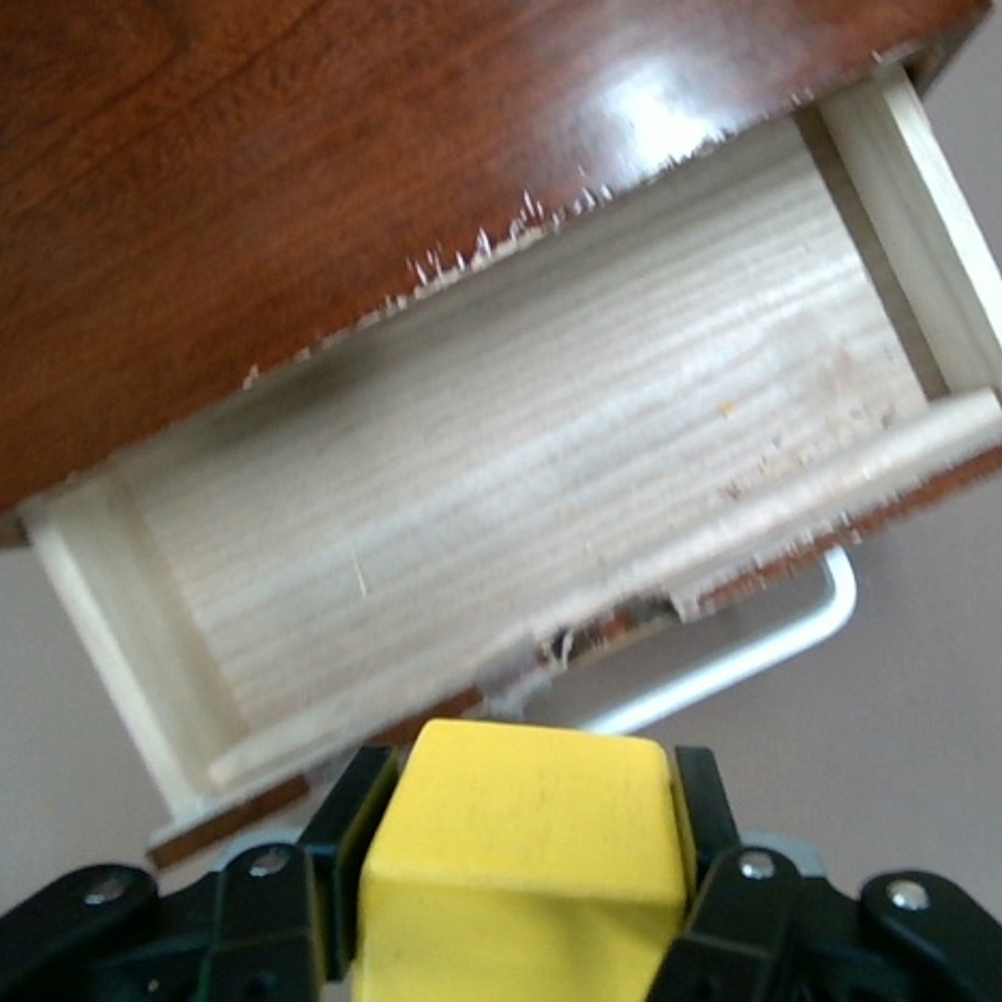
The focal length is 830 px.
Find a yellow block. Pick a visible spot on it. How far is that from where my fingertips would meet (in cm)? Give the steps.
Where the fingertips would meet: at (539, 793), depth ≈ 16.4 cm
Yellow block: at (525, 868), depth ≈ 12.0 cm
Ahead = object depth - fingertip depth = 12.0 - 16.4 = -4.4 cm
Right of the fingertips ≈ 0.1 cm
Down from the fingertips ≈ -0.5 cm
Straight-line distance = √(ahead² + right² + down²) = √((-4.4)² + 0.1² + (-0.5)²) = 4.4 cm
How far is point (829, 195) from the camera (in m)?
0.311
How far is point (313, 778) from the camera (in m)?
0.256
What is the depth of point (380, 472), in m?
0.318
